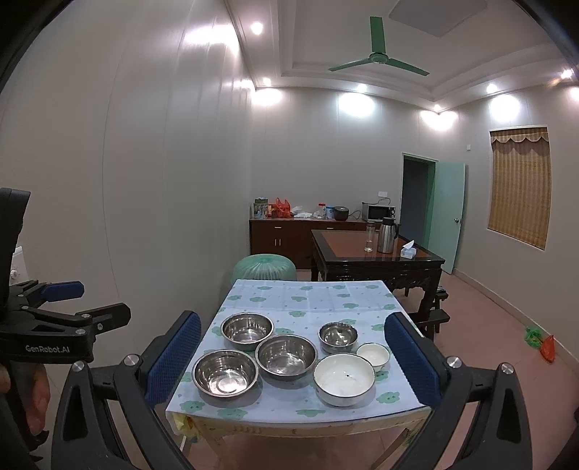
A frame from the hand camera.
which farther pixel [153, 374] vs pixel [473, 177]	pixel [473, 177]
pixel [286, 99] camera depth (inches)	122.8
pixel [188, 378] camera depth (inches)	19.8
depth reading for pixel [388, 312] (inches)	33.7
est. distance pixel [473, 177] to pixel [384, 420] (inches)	153.0
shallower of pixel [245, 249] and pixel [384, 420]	pixel [384, 420]
